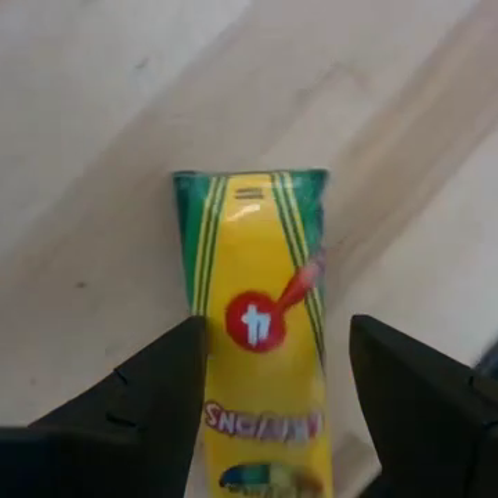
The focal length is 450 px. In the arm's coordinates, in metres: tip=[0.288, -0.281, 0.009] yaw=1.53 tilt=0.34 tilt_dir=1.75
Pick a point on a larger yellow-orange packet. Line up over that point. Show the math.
Larger yellow-orange packet: at (248, 212)
Where the gripper would land: (283, 331)
Offset right in the picture ≈ -0.010 m
Offset up in the picture ≈ 0.031 m
Picture right, in the arm's axes = (cos(yaw), sin(yaw)) = (cos(1.53), sin(1.53)) = (0.041, 0.999)
Picture up, in the arm's axes = (-sin(yaw), cos(yaw)) = (-0.999, 0.041)
Move = offset right × picture right + offset up × picture up = -0.010 × (0.041, 0.999) + 0.031 × (-0.999, 0.041) = (-0.031, -0.009) m
Goal = tip + move = (0.288, -0.281) + (-0.031, -0.009) = (0.257, -0.290) m
Length of the move = √((-0.031)² + (-0.009)²) = 0.032 m
Lined up before the move (within 0.02 m)? 0.032 ≥ 0.02, so no
